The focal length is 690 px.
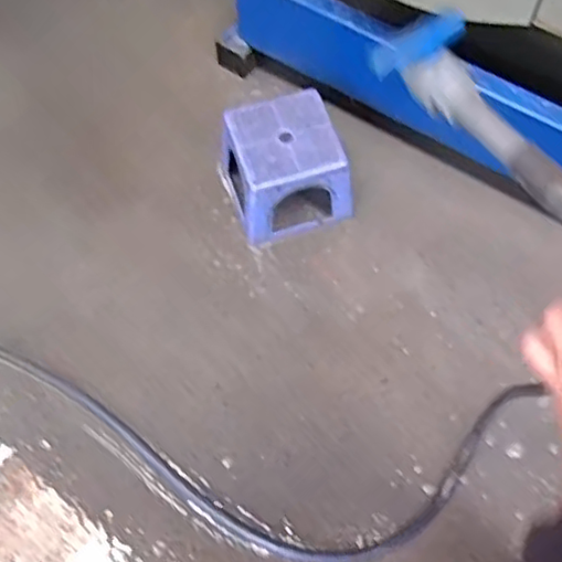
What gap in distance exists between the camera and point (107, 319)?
149.2 cm

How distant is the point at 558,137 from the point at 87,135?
43.48 inches

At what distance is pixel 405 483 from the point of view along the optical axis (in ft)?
4.38

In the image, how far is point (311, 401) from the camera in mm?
1404

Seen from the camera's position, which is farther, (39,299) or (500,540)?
(39,299)

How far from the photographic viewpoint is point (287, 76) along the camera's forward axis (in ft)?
5.60

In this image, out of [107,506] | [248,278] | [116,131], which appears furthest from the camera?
[116,131]

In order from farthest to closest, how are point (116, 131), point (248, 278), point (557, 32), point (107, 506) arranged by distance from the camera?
point (116, 131)
point (248, 278)
point (107, 506)
point (557, 32)

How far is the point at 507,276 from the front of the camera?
59.70 inches

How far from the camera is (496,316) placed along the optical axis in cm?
148.6

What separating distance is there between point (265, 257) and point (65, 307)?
0.45 metres

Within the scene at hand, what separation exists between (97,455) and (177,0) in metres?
1.25

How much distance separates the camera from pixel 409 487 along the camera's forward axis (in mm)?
1329

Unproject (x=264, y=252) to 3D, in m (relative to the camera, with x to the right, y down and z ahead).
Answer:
(-0.036, -0.064, 1.538)

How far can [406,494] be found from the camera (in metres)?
1.33

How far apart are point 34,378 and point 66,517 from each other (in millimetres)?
290

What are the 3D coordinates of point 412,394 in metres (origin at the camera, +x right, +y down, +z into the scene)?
(0.272, 0.235, 1.415)

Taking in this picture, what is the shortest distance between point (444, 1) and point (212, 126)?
0.73 m

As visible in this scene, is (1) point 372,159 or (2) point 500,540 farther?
(1) point 372,159

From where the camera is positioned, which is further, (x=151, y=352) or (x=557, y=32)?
(x=151, y=352)

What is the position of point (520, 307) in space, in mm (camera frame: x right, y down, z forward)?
(526, 58, 1485)

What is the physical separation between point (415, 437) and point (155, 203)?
79.7 centimetres

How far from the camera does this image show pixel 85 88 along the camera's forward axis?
1797 mm
